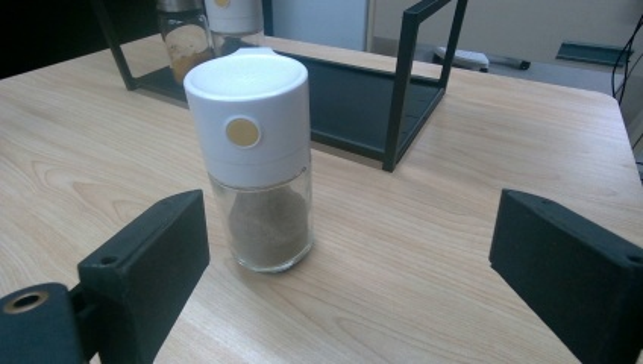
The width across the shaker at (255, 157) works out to 5.7 centimeters.
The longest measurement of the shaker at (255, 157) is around 13.9 centimeters.
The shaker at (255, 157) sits 16.5 centimeters from the camera.
